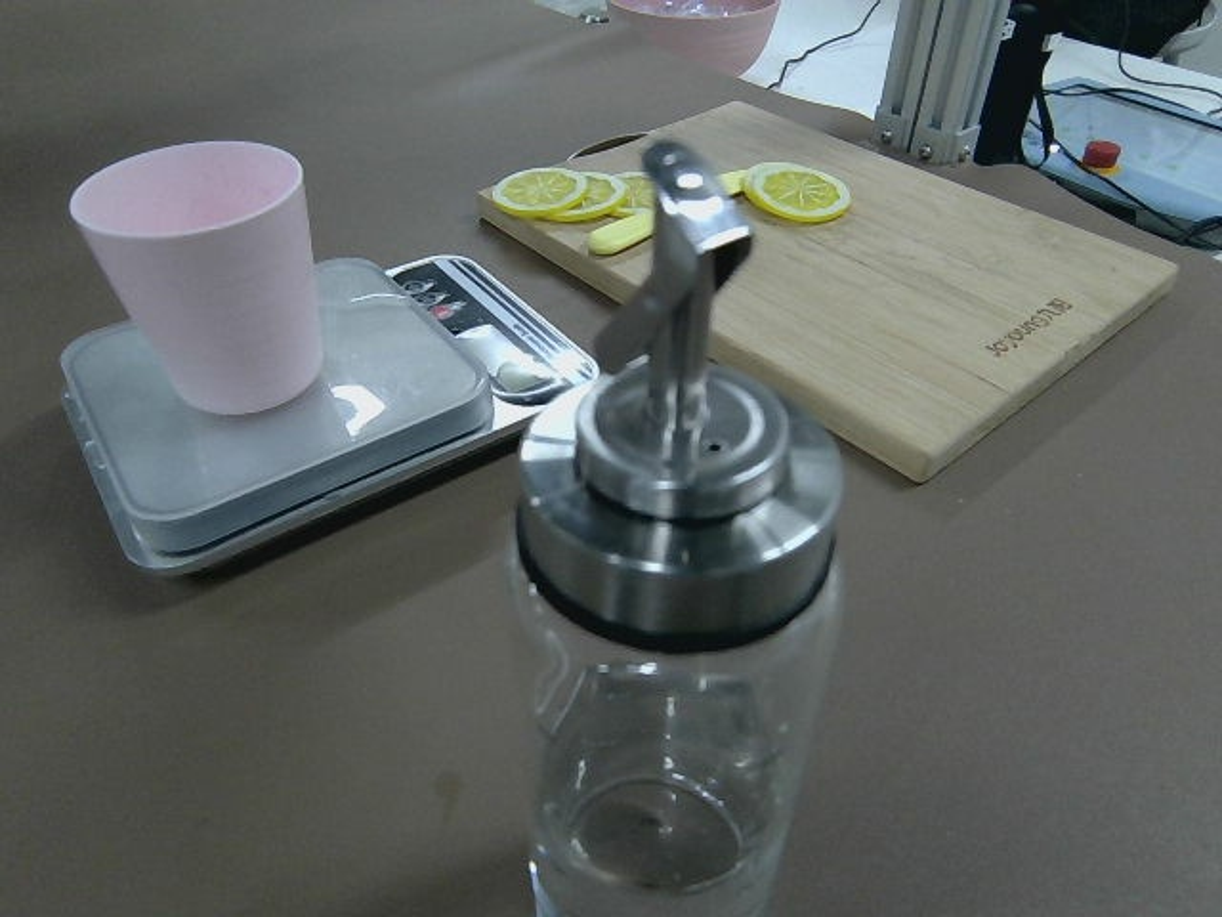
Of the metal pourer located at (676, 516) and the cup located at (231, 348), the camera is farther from the cup.
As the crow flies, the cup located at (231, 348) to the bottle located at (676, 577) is 251 mm.
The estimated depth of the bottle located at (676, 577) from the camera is 122 mm.
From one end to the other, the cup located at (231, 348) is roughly 100 mm.
